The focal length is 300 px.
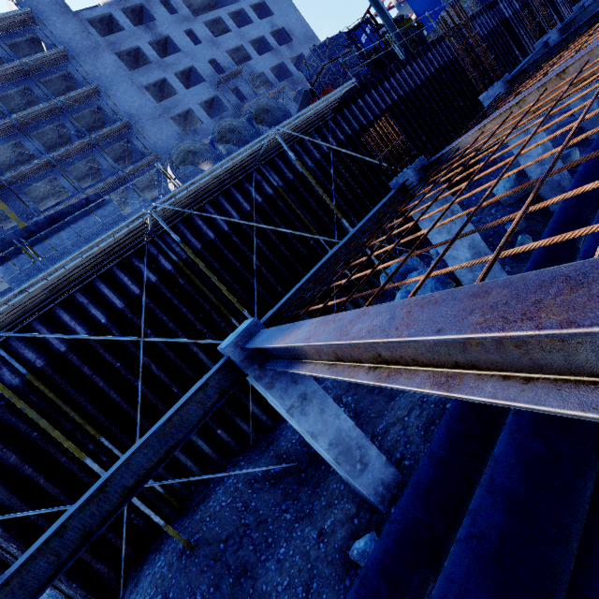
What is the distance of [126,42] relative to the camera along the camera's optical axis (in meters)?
32.2

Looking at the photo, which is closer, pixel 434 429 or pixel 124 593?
pixel 434 429

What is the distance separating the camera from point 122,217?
10.7 meters

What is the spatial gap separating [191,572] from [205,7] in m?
58.4

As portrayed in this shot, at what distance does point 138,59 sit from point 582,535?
160ft

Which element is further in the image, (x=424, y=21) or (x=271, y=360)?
(x=424, y=21)

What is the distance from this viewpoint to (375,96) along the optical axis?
12414 mm

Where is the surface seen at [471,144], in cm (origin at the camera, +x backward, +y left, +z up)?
(-480, -276, 248)

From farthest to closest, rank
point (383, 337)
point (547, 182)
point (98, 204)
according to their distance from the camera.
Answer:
point (98, 204) > point (547, 182) > point (383, 337)

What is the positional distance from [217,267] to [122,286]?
2439 millimetres

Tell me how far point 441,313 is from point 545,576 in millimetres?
2284

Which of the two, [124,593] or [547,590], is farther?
[124,593]

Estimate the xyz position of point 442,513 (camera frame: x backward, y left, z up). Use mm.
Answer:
(-3457, -1647, -2469)

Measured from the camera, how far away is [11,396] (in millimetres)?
5098

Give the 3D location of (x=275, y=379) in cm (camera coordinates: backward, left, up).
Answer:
(-419, 33, -112)

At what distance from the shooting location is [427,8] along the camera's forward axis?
40594mm

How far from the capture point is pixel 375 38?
1820cm

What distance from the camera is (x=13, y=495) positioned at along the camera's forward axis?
6.11m

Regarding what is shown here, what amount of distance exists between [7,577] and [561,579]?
15.7 ft

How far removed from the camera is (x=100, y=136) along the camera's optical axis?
2872 centimetres

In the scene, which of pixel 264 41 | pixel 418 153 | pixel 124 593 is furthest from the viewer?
pixel 264 41

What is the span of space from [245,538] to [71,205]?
474 inches

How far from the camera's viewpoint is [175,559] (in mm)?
5934
